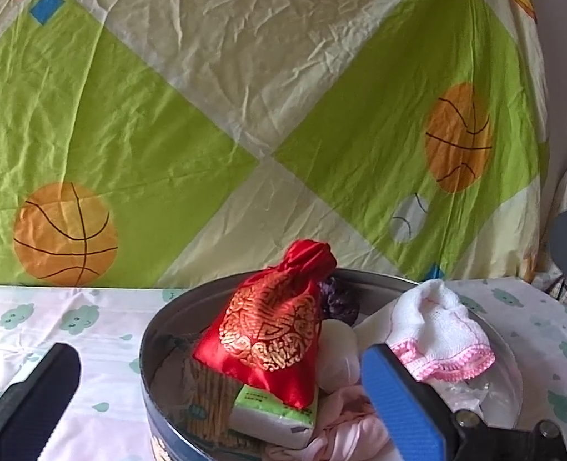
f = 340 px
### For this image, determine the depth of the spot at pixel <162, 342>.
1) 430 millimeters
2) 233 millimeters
2)

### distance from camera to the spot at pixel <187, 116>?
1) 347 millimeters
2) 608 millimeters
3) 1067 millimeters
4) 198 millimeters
1)

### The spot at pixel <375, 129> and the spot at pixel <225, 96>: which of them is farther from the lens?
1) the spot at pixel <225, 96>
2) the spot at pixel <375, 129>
2)

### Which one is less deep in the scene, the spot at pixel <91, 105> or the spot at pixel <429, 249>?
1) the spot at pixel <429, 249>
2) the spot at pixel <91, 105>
2)

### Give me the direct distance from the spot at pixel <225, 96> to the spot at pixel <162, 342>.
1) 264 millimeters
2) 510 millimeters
1)

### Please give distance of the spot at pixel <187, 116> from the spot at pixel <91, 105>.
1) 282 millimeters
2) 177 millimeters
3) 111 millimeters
3)

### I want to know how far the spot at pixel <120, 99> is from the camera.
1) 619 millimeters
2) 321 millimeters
2)

